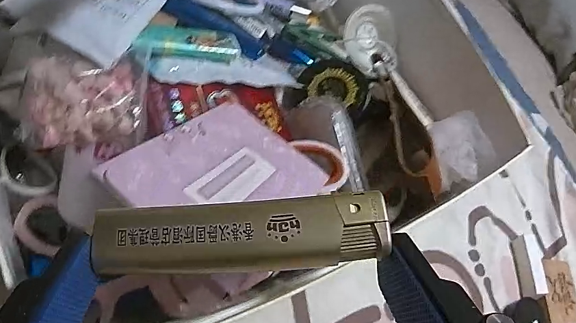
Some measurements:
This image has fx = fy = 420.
To get to the lilac notebook, must the gold lighter move right or left in the picture?
left
If the robot picked up the lilac notebook and carried it to the gold lighter, would that object end up farther from the camera or closer to it than where it started?
closer
To put the lilac notebook at the gold lighter, which way in the frame must it move? Answer with up or down.
down
Can you confirm whether the gold lighter is narrower than 0.7 centimetres? (yes/no)
no
